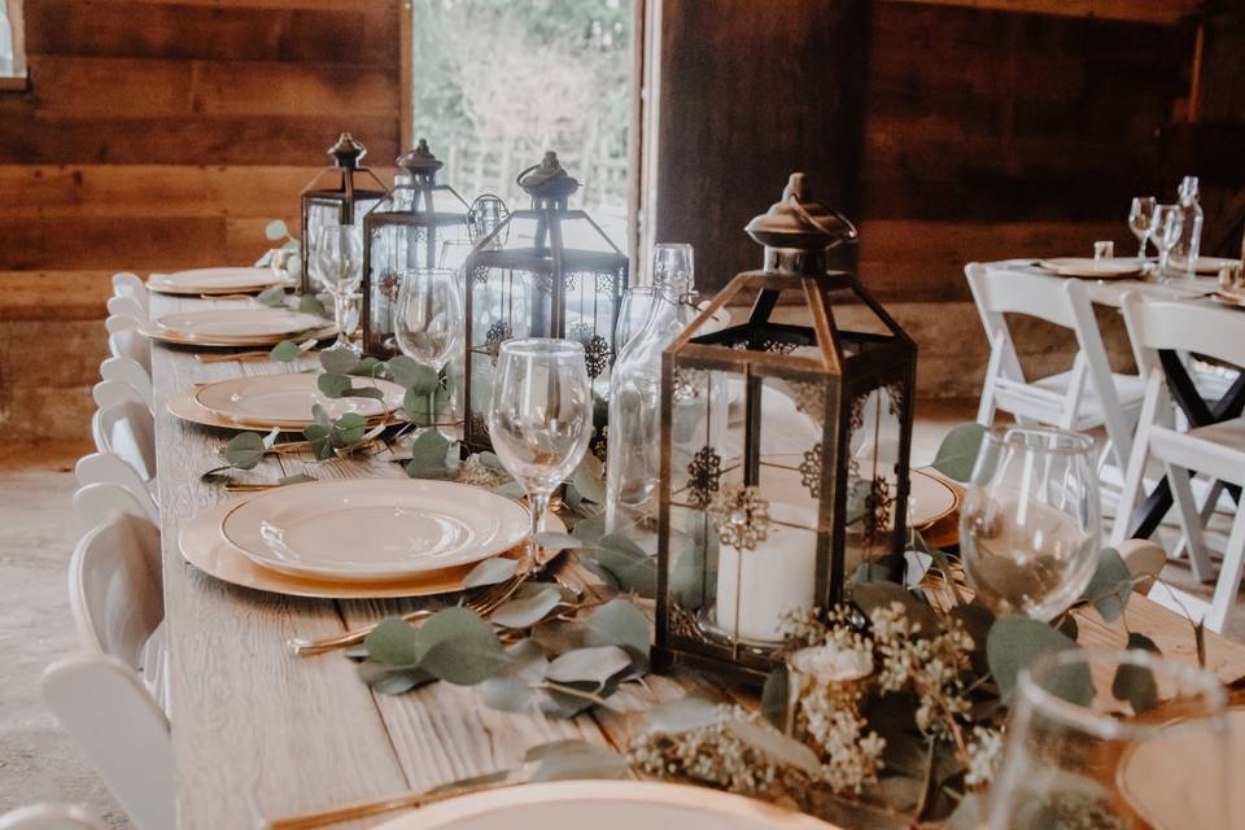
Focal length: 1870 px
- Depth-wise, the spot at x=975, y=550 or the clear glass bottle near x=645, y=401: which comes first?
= spot at x=975, y=550
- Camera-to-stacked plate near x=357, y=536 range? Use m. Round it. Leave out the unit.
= 1.6
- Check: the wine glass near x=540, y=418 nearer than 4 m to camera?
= Yes.
